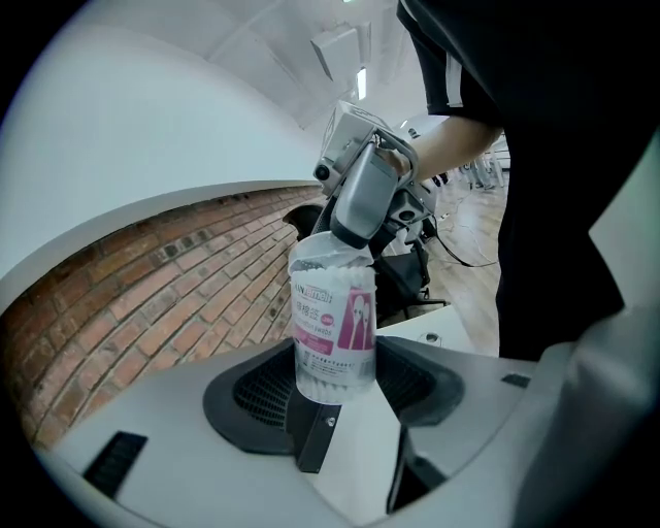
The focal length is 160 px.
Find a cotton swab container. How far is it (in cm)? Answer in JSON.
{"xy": [333, 285], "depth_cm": 7.3}
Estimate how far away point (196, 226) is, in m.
0.460
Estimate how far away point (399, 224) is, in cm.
17.4
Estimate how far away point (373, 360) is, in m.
0.082
